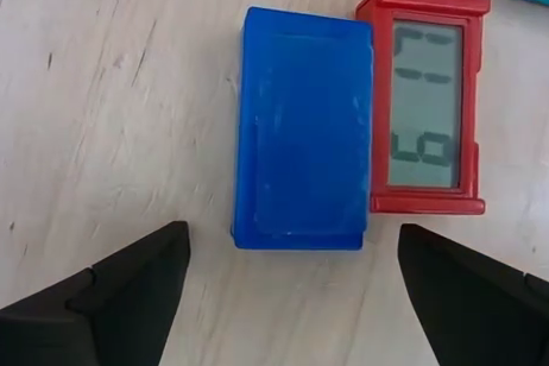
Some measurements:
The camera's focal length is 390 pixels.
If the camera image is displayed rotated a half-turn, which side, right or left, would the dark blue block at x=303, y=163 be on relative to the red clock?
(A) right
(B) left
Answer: A
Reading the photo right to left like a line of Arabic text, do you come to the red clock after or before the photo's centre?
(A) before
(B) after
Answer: A
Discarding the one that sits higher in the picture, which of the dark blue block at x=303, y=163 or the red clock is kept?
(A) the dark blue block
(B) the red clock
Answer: A
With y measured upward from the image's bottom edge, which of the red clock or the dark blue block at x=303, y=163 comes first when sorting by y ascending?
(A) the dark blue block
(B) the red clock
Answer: A
